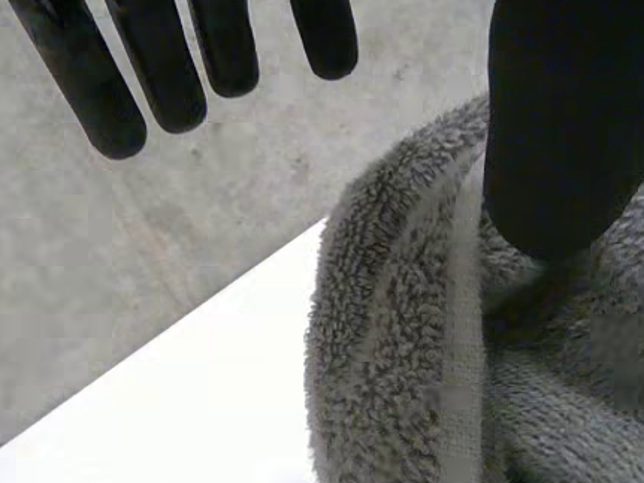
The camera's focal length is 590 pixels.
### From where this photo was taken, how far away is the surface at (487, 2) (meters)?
I'd estimate 0.896 m.

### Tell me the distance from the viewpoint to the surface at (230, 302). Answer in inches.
I'd say 24.9 in.

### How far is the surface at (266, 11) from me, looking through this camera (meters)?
Depth: 0.707 m.

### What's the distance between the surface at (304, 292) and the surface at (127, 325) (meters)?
About 0.219 m.

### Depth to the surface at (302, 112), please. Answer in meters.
It's 0.740 m away.

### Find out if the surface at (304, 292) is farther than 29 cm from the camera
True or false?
true

